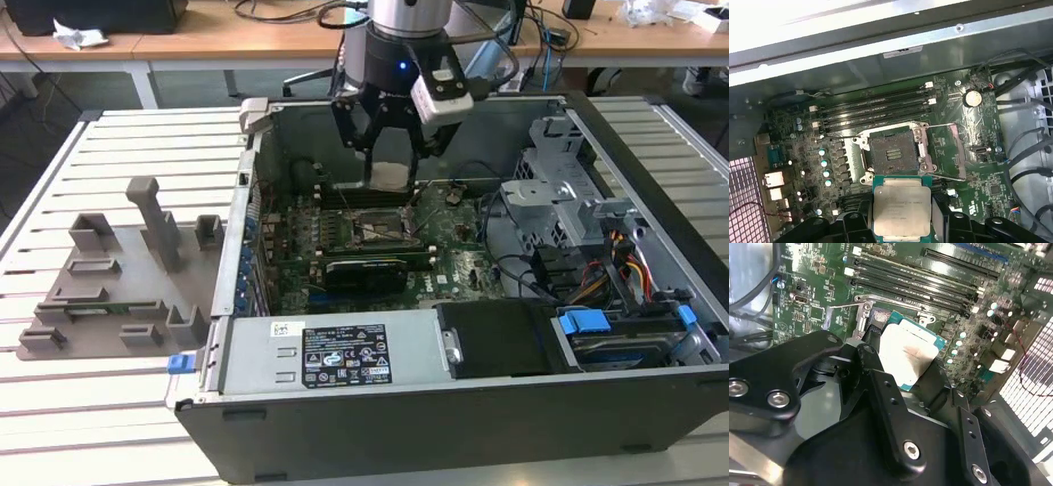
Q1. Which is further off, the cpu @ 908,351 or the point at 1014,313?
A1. point at 1014,313

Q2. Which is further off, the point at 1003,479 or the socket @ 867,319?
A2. socket @ 867,319

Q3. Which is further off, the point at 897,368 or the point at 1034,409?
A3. point at 1034,409

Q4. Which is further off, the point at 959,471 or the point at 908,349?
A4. point at 908,349

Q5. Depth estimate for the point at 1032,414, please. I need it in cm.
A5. 22.0

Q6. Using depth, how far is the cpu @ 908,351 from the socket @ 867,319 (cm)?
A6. 11.7

